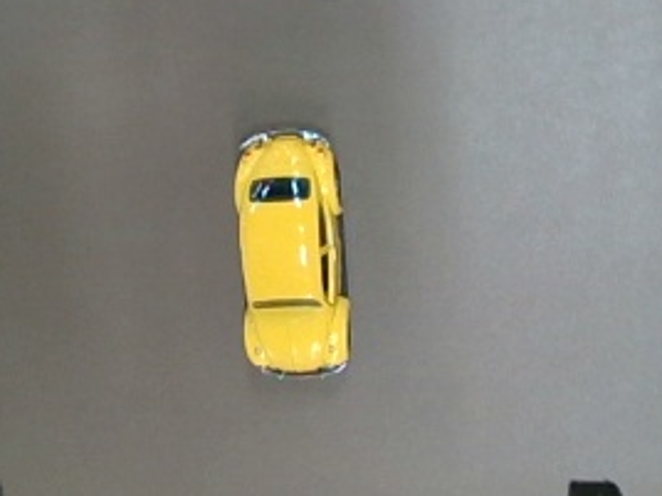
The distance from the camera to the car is 16.1in.
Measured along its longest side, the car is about 4.3in.
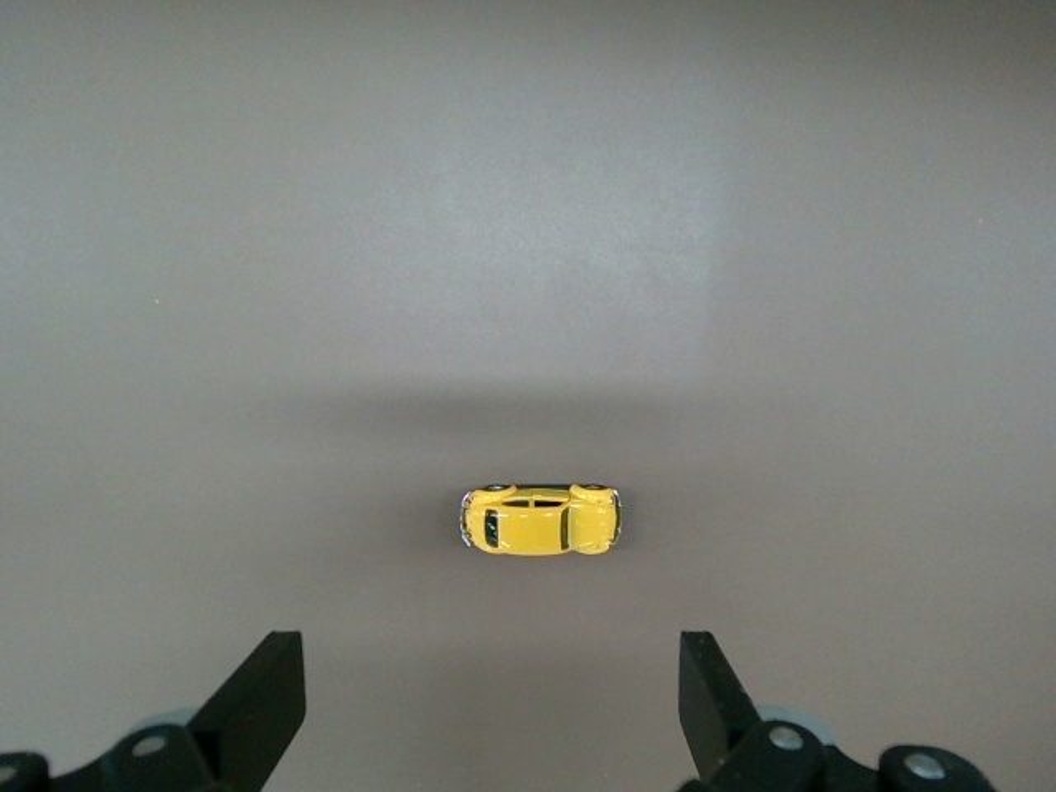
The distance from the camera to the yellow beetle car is 16.9in.
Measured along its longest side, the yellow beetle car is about 4.4in.
